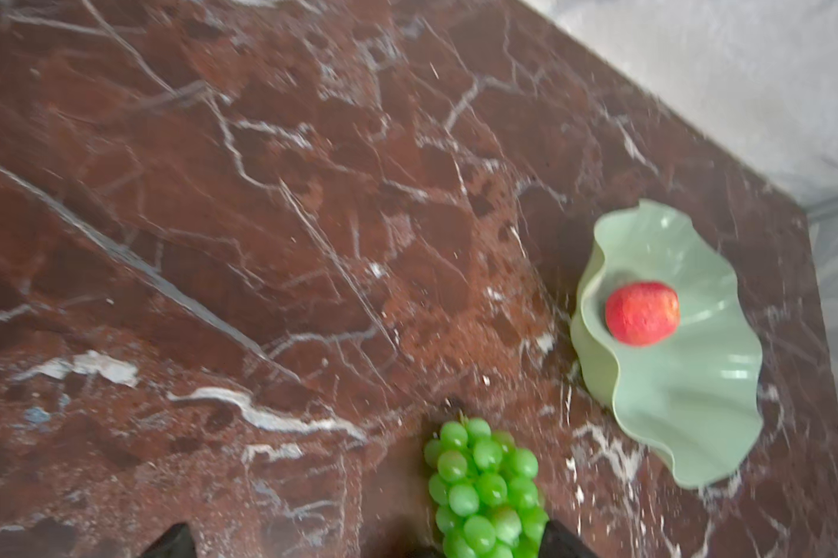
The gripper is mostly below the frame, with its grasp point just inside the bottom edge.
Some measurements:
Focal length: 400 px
What is the Euclidean distance from the gripper fingertips to the bowl at (x=676, y=388)? Answer in a sentence.
The gap from the gripper tips to the bowl at (x=676, y=388) is around 0.431 m.
How deep is the apple at (x=641, y=307) relative to the fingertips, in the gripper's pointing direction? Answer in a sentence.
The remaining forward travel before the fingers are even with the apple at (x=641, y=307) is 0.262 m.
Which way should the end effector shift to line up with the apple at (x=641, y=307), left or right? Answer in a sentence.
The side of the gripper that the apple at (x=641, y=307) is on is the right.
